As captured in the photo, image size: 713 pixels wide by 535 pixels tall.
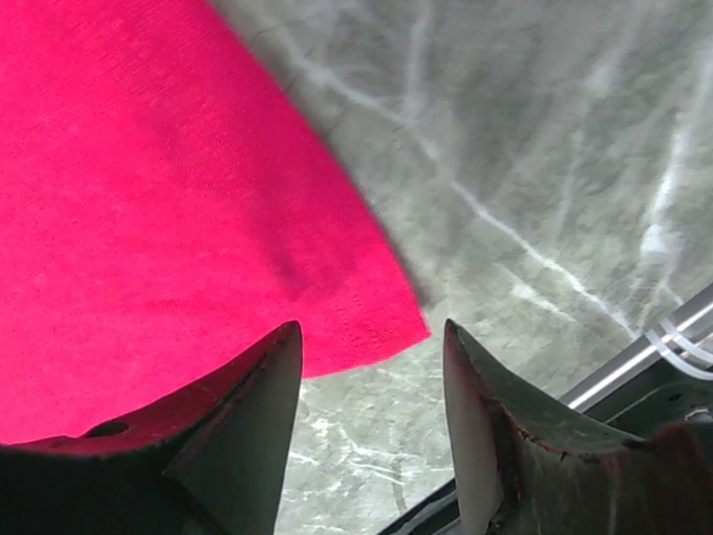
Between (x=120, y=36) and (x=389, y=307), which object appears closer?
(x=120, y=36)

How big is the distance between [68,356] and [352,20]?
136mm

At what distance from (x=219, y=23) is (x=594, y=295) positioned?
0.461 feet

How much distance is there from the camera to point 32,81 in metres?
0.11

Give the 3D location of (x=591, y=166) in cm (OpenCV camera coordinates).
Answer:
(6.2, -2.7, 13.4)

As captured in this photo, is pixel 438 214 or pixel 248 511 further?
pixel 438 214

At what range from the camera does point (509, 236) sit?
150mm

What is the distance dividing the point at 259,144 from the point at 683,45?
0.10 m

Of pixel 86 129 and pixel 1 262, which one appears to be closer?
pixel 86 129

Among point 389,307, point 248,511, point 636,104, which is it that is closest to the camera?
point 248,511

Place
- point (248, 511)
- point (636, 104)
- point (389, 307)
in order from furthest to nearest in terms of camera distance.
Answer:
point (389, 307), point (636, 104), point (248, 511)

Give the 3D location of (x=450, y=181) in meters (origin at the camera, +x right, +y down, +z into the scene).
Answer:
(0.024, -0.022, 0.134)

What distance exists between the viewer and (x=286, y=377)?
0.424 feet

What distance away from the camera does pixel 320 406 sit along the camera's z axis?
206mm

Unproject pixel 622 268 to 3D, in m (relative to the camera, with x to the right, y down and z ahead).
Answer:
(0.086, 0.000, 0.164)

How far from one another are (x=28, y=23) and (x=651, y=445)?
0.12 meters

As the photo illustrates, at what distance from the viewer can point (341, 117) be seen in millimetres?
118

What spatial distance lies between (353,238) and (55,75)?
7.6cm

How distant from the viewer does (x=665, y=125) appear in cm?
12.7

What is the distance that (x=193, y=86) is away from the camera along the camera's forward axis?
110 mm

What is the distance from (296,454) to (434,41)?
7.31 inches

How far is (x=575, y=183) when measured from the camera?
138mm

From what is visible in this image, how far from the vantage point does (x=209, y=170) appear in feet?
0.41
